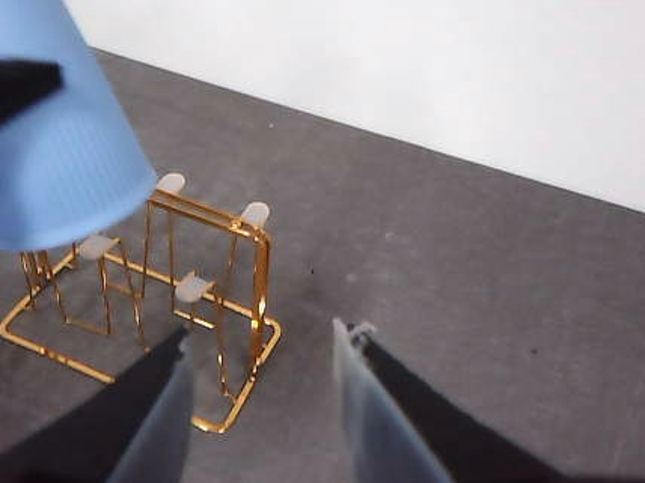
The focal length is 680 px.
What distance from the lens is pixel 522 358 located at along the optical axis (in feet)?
2.151

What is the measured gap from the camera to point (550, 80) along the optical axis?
79.2 cm

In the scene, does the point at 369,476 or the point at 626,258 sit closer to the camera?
the point at 369,476

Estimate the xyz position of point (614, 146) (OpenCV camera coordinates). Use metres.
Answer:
(0.340, -0.112, 0.819)

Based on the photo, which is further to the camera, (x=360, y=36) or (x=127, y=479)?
(x=360, y=36)

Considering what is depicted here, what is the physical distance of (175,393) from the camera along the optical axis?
0.349 ft

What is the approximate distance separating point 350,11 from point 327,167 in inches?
7.51

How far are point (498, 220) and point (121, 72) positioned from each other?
0.538 metres

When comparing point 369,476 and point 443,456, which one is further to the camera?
point 369,476

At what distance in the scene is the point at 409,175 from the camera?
84.1cm

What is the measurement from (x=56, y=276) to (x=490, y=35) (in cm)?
54.0

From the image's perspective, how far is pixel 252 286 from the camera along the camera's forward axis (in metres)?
0.673

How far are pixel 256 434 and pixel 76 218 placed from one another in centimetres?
32.5

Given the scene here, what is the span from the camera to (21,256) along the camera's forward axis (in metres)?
0.648

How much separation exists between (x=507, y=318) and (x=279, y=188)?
0.936ft

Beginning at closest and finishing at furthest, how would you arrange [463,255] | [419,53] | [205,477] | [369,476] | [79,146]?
[369,476] < [79,146] < [205,477] < [463,255] < [419,53]

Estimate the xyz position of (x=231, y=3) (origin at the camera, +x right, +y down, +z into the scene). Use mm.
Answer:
(-117, -307, 857)

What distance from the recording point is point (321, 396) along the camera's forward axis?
1.945ft

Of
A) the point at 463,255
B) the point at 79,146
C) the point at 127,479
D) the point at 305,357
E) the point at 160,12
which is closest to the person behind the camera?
the point at 127,479

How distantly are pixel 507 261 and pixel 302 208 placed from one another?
229 mm

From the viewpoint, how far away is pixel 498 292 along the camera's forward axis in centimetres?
71.4

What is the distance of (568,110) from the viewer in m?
0.808

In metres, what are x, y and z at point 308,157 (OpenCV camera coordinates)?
(-0.018, -0.105, 0.841)
